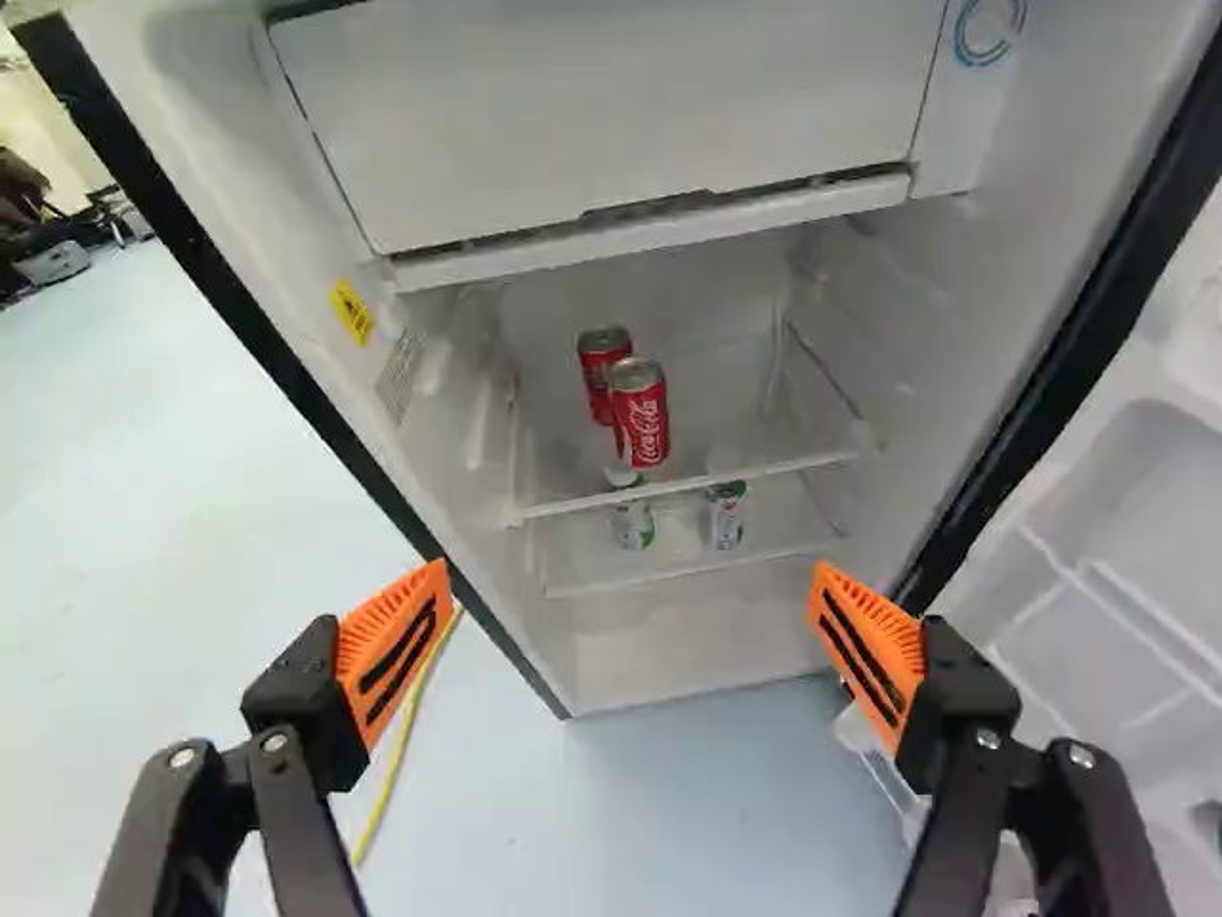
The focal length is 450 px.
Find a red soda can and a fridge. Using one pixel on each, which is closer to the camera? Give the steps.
Red soda can: pixel (638, 381), depth ≈ 41.9 cm
Fridge: pixel (905, 237), depth ≈ 36.7 cm
Compare the depths: 36.7 < 41.9
Closer: fridge
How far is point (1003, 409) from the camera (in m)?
0.320
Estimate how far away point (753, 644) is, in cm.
72.2
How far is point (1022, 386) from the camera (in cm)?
30.5
